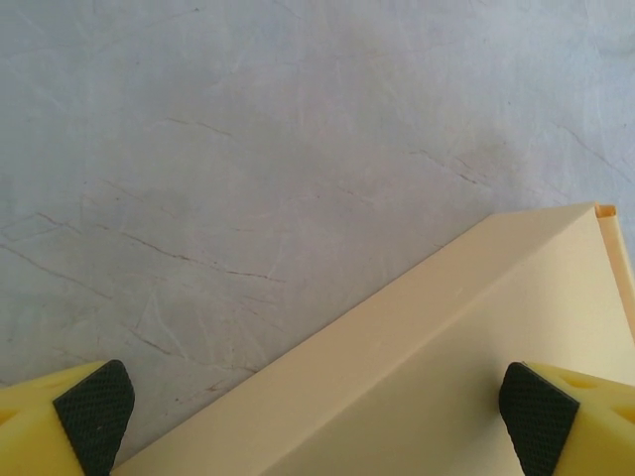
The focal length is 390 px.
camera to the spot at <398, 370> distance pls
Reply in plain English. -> The spot at <398, 370> appears at a camera distance of 0.080 metres.
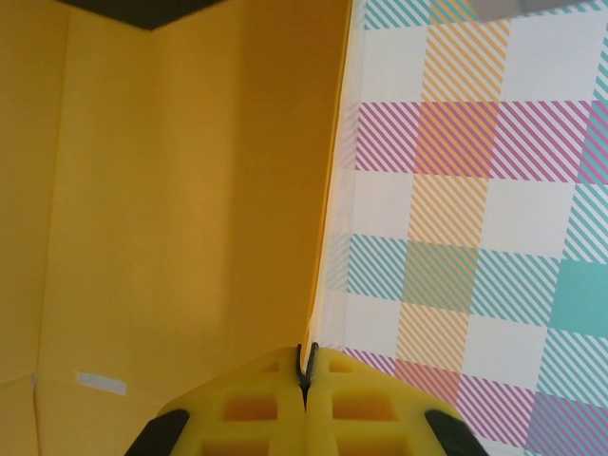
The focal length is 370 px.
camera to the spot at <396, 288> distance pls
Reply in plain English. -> The spot at <396, 288> appears at a camera distance of 0.514 metres.
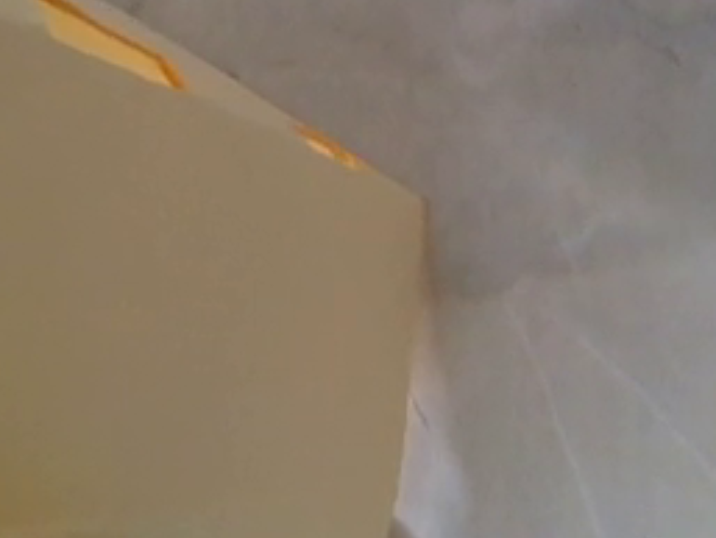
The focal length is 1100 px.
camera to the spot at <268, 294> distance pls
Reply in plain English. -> The spot at <268, 294> appears at a camera distance of 0.121 metres.
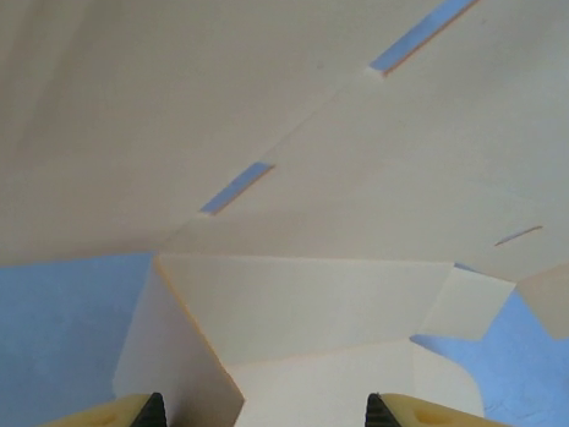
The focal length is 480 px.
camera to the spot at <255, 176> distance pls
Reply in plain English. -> The spot at <255, 176> appears at a camera distance of 0.102 metres.
